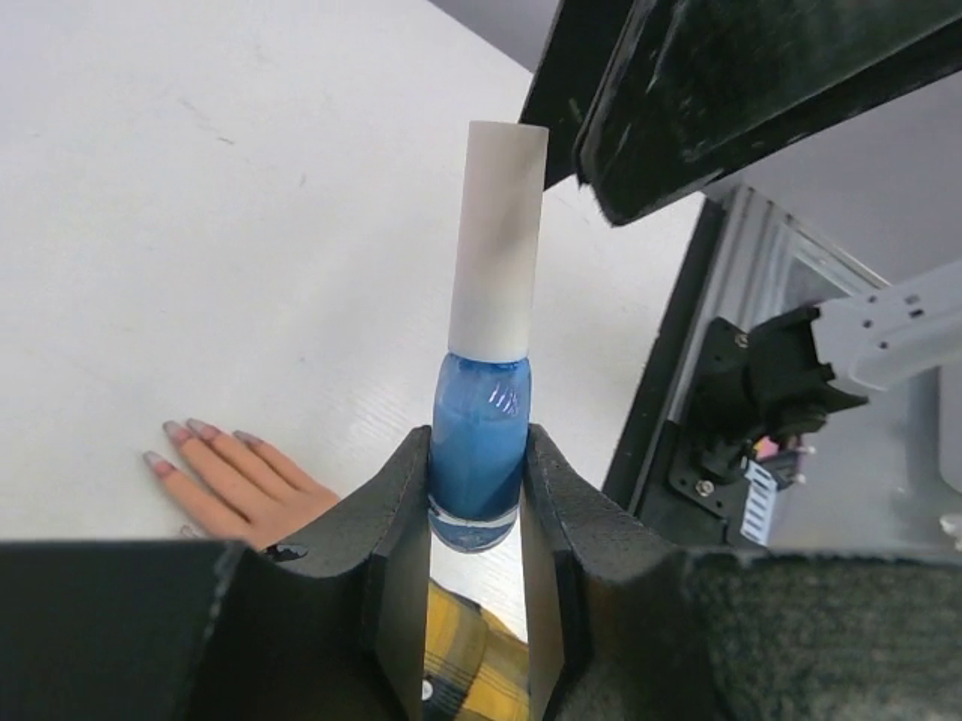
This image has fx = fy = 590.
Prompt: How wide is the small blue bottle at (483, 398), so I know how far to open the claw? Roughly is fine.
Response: 16 mm

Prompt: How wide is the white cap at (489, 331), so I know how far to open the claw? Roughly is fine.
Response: 14 mm

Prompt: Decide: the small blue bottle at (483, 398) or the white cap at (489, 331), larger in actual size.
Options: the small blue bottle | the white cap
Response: the small blue bottle

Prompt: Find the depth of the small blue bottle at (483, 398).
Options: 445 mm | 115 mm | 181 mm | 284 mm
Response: 115 mm

